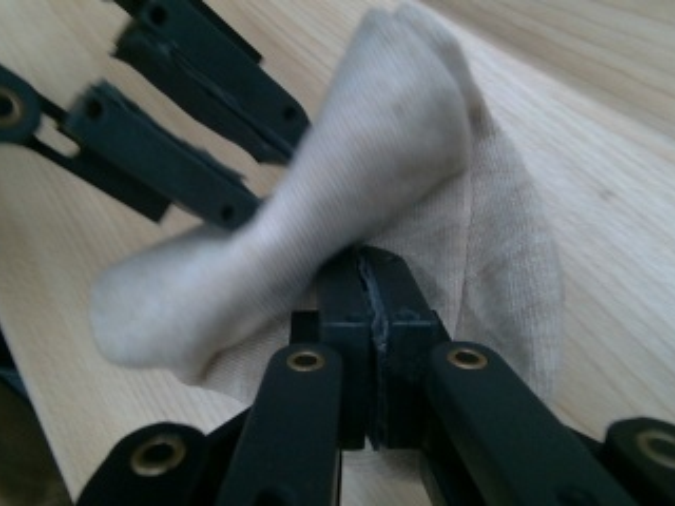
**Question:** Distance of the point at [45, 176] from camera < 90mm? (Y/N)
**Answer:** N

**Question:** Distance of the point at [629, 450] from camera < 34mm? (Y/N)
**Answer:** N

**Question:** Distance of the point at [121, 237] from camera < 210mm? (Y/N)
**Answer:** Y

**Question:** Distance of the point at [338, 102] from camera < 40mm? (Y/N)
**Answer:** N

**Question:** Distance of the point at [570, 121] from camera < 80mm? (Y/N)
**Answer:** N

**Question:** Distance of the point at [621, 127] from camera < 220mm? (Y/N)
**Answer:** Y

